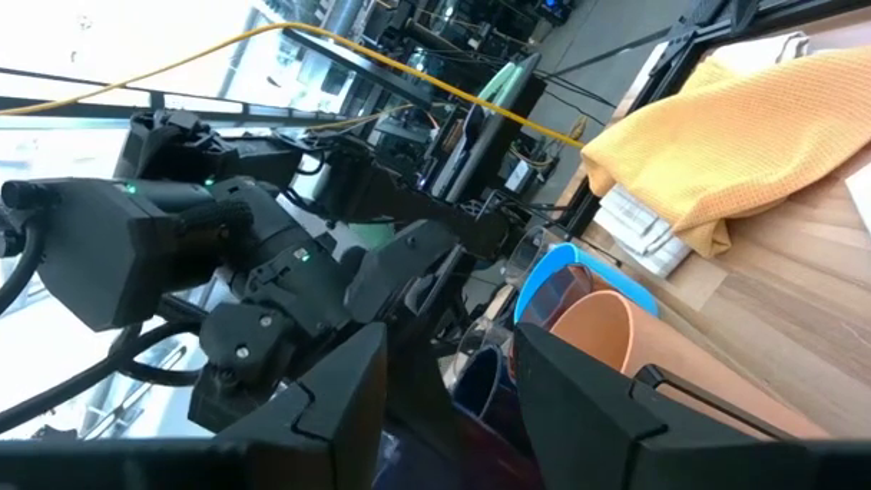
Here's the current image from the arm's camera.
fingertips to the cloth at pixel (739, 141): 43.8 cm.
